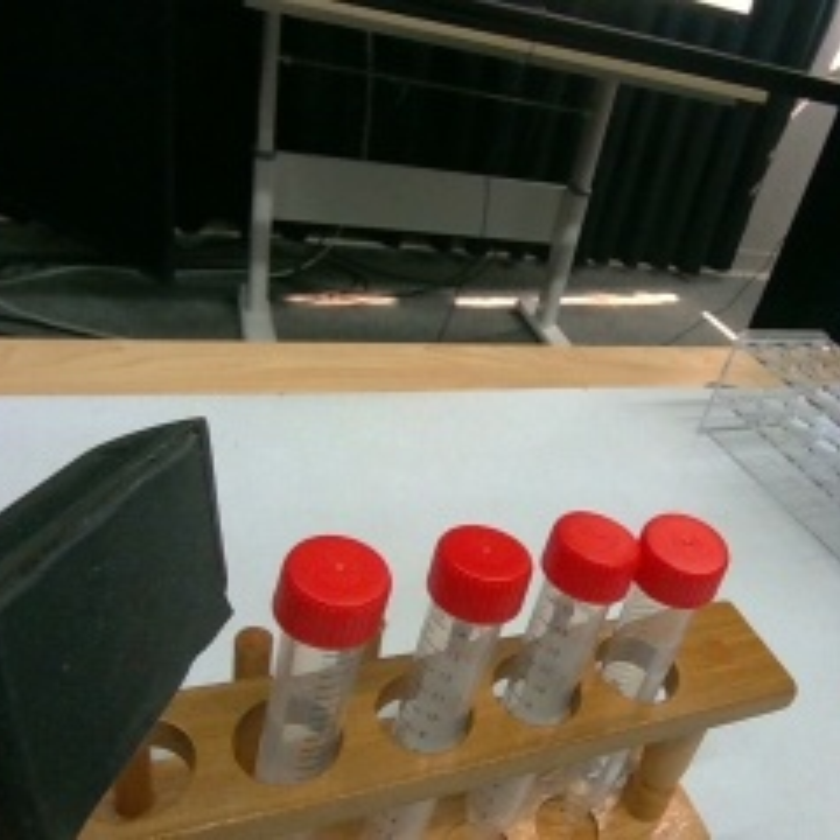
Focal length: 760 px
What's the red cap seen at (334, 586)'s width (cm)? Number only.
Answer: 1.9
